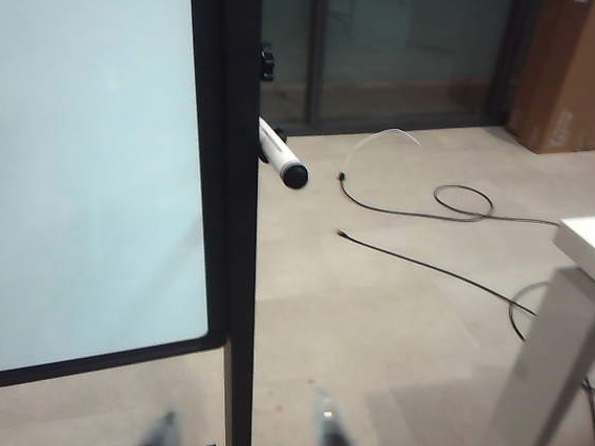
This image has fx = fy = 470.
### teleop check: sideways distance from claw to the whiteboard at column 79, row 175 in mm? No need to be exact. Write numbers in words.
Left by one hundred twenty-five millimetres

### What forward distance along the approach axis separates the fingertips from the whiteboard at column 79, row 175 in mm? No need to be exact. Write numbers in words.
Two hundred millimetres

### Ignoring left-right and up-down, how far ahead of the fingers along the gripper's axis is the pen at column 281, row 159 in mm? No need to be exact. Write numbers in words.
One hundred ninety-four millimetres

